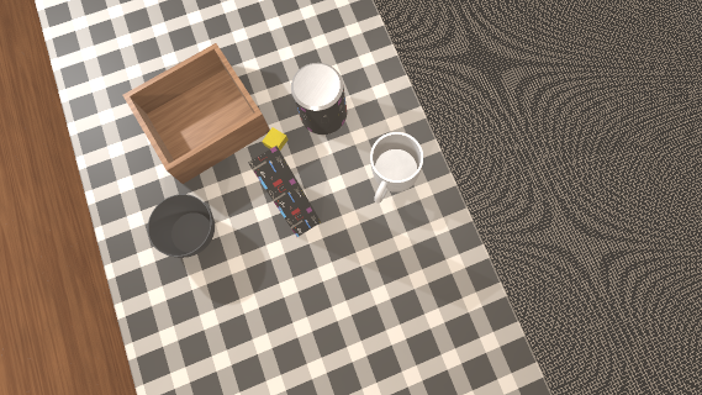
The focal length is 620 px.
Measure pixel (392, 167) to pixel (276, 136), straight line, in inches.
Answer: 7
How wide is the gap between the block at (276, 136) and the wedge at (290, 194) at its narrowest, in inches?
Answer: 2
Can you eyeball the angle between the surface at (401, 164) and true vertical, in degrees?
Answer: 90
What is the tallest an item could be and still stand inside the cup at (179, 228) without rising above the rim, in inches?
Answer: 2
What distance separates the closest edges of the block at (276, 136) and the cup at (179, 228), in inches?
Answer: 5
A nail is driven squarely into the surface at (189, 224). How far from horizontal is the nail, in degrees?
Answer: 90
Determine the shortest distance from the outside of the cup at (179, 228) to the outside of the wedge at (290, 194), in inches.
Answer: 3
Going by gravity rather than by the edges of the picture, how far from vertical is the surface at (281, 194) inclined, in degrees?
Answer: 24
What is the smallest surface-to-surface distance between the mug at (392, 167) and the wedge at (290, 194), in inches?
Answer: 3
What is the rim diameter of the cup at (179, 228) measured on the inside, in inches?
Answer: 3
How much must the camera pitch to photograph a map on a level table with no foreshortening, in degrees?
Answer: 14
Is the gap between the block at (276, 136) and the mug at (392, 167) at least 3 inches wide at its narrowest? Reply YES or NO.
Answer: YES
